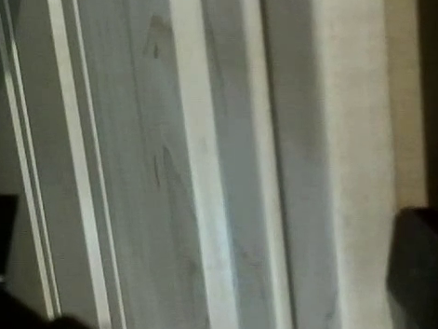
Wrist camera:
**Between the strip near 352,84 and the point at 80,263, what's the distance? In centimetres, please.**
Estimated: 25.5 centimetres.

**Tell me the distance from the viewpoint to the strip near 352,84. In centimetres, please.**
The depth is 15.7 centimetres.

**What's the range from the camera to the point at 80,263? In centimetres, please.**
Depth: 37.7 centimetres.

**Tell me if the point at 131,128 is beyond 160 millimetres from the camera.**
yep

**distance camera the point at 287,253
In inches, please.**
That's 7.4 inches.

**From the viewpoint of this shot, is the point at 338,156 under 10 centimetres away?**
nope

